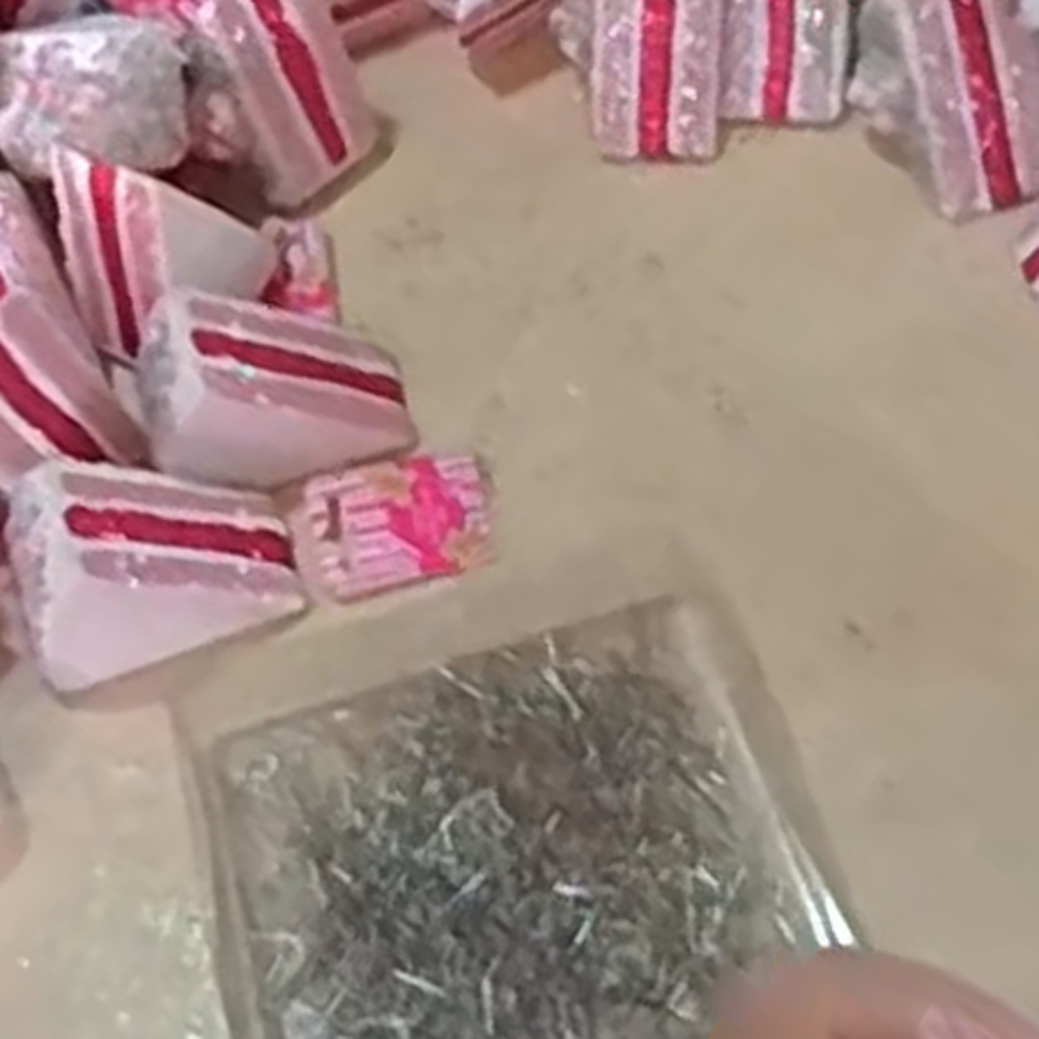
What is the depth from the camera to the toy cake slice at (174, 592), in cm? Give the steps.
Edge pixels: (12, 585), (305, 587)
Real size across the line of sight ≈ 9.6 cm
Size in pixels = sqrt((305 - 12)^2 + (587 - 585)^2) = 293 px
Focal length ≈ 1700 px
Depth = focal length * real size / size in pixels = 1700 * 9.6 / 293 = 55.7 cm
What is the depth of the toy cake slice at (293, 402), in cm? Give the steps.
Edge pixels: (137, 379), (417, 432)
Real size across the line of sight ≈ 9.9 cm
Size in pixels = sqrt((417 - 137)^2 + (432 - 379)^2) = 285 px
Depth = focal length * real size / size in pixels = 1700 * 9.9 / 285 = 59.1 cm
